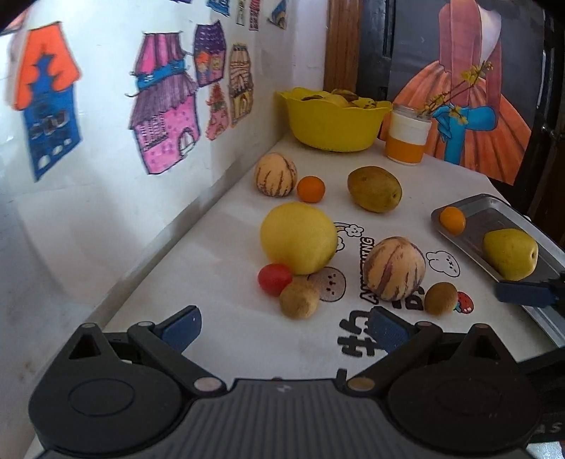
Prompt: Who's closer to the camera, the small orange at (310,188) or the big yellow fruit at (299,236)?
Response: The big yellow fruit, it seems.

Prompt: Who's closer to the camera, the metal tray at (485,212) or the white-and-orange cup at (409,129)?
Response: The metal tray, it seems.

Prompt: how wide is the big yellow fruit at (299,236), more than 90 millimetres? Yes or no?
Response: no

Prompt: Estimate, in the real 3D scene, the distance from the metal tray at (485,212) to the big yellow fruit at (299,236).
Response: Around 12.9 inches.

